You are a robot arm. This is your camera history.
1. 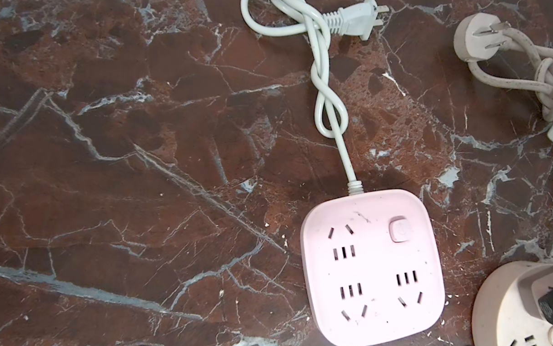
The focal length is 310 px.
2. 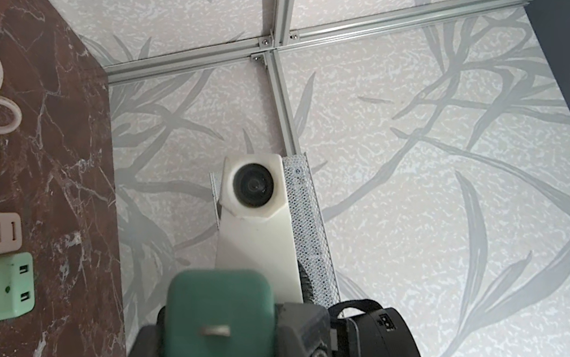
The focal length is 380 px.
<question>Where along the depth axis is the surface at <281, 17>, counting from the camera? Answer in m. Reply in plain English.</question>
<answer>The surface at <281, 17> appears at a camera distance of 0.732 m.</answer>
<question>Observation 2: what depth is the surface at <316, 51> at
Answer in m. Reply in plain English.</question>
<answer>The scene depth at the surface at <316, 51> is 0.851 m.</answer>
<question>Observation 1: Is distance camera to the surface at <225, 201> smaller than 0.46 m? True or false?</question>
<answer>True.</answer>
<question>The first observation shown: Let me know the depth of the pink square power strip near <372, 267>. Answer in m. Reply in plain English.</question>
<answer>Seen from the camera, the pink square power strip near <372, 267> lies at a depth of 0.209 m.</answer>
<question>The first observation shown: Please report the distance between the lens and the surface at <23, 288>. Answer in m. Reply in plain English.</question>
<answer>From the lens, the surface at <23, 288> is about 0.232 m away.</answer>
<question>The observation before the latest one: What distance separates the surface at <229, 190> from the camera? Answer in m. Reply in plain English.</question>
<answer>The surface at <229, 190> lies at roughly 0.248 m from the camera.</answer>
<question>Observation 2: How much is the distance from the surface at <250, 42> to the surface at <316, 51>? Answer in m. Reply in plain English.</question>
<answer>As the crow flies, the surface at <250, 42> to the surface at <316, 51> is 0.151 m.</answer>
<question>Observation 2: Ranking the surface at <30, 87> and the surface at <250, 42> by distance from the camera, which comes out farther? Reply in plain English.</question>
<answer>Between the surface at <250, 42> and the surface at <30, 87>, the one that lies farther from the camera is the surface at <250, 42>.</answer>
